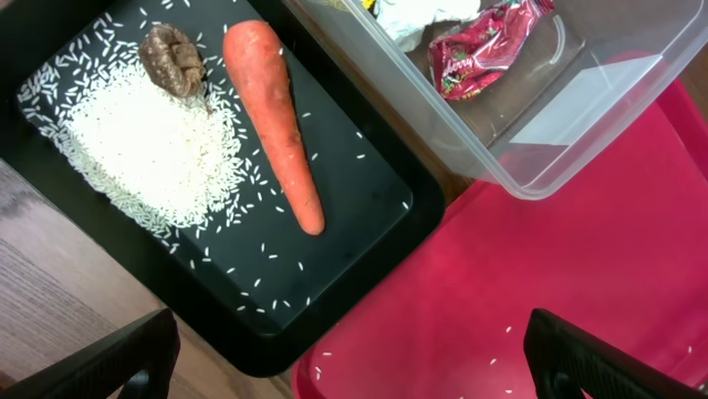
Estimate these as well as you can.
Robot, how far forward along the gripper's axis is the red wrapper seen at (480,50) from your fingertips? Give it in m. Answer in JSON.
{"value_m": 0.224}
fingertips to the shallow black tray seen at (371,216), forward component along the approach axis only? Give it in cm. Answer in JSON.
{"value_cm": 18.1}
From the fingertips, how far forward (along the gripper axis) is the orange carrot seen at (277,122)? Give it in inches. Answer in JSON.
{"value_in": 6.6}
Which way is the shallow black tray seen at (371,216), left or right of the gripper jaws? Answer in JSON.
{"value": "right"}
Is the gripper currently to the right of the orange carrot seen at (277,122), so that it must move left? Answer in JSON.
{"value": true}
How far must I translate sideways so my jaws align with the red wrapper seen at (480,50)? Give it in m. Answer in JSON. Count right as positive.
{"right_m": 0.097}
